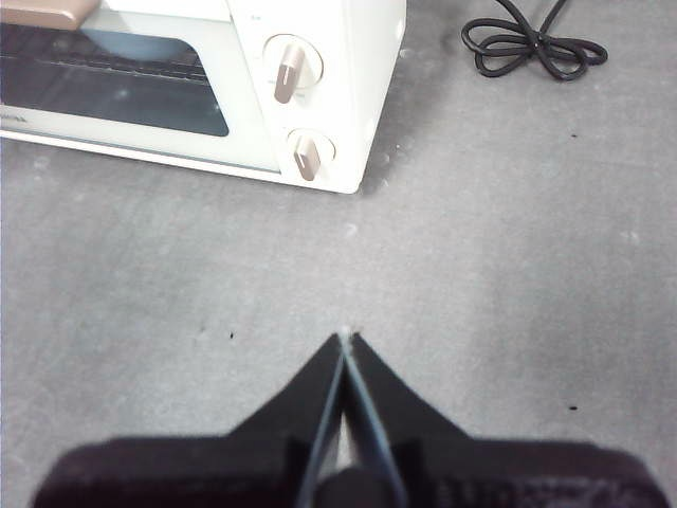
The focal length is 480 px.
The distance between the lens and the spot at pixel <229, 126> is 35.4 centimetres.
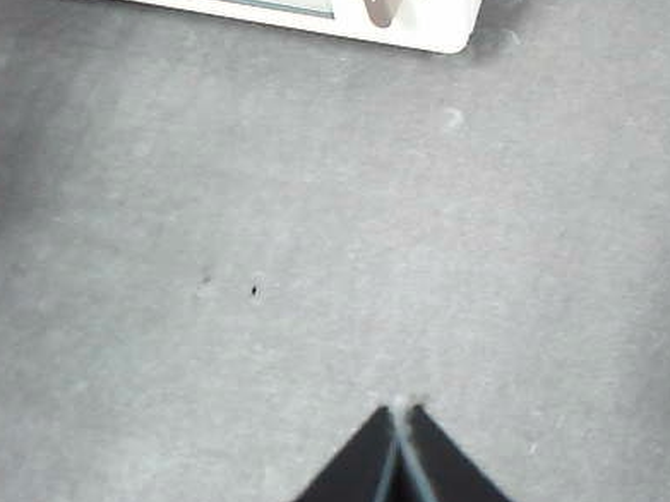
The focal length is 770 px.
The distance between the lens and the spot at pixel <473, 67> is 39.3 centimetres.
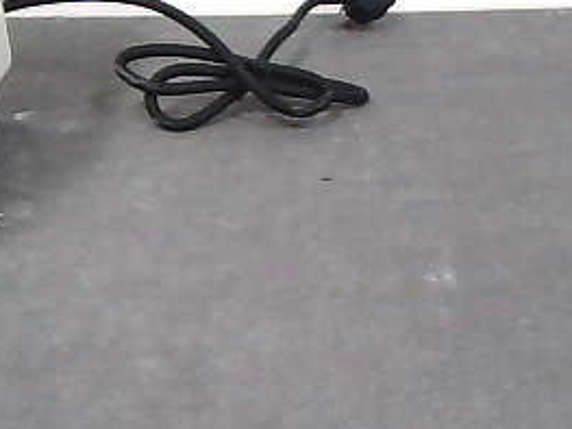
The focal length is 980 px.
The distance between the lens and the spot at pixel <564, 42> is 68.3 centimetres.
